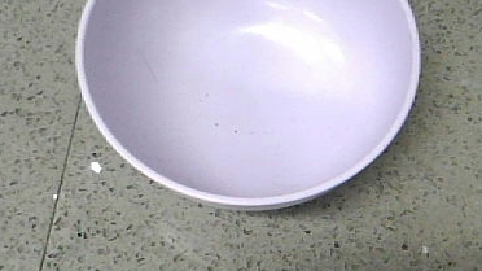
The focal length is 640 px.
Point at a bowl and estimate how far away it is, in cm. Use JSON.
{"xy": [249, 53], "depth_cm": 30.1}
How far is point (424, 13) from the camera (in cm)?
33.2
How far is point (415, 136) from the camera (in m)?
0.304
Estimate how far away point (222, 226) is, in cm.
28.1
